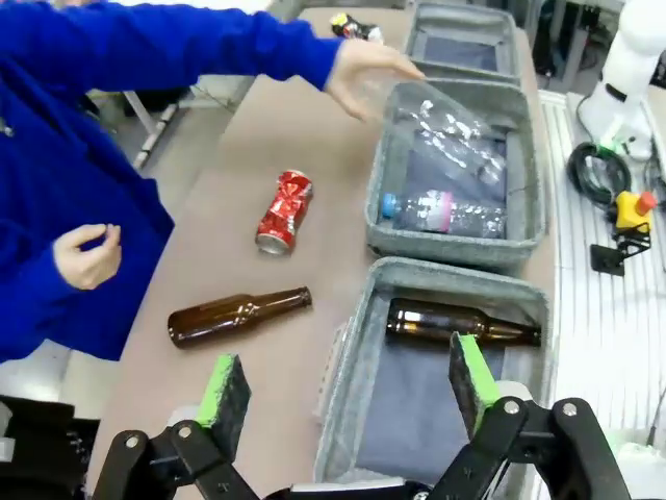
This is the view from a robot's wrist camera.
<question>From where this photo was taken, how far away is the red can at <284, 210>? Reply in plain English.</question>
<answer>Roughly 54 centimeters.</answer>
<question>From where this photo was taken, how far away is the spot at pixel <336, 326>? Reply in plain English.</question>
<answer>Roughly 49 centimeters.</answer>
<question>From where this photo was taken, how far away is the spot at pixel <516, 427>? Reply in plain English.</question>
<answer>Roughly 8 centimeters.</answer>
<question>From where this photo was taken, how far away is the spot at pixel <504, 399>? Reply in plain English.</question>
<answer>Roughly 9 centimeters.</answer>
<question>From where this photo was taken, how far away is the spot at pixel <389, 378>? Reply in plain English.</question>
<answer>Roughly 44 centimeters.</answer>
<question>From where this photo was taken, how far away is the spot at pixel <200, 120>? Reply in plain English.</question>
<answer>Roughly 221 centimeters.</answer>
